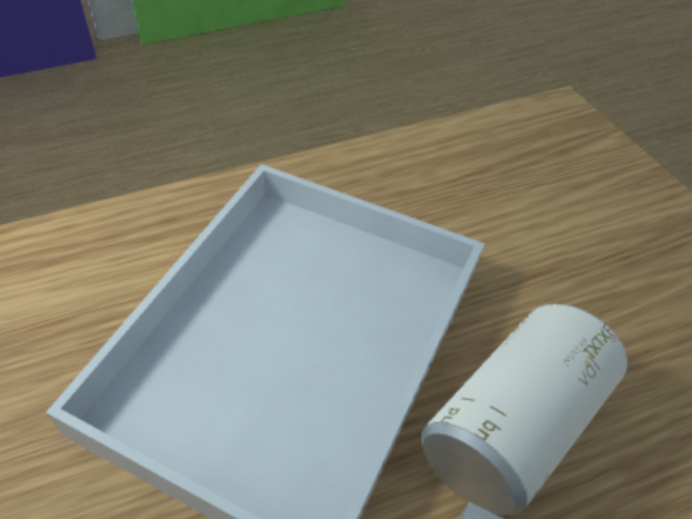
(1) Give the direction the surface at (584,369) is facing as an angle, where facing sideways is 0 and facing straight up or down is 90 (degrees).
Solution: 64
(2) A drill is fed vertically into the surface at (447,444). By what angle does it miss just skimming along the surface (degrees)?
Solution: 1
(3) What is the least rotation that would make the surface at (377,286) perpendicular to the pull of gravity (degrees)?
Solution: 0
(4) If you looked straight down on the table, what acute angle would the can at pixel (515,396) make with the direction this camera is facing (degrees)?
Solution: 36
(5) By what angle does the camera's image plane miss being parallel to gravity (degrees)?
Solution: 48
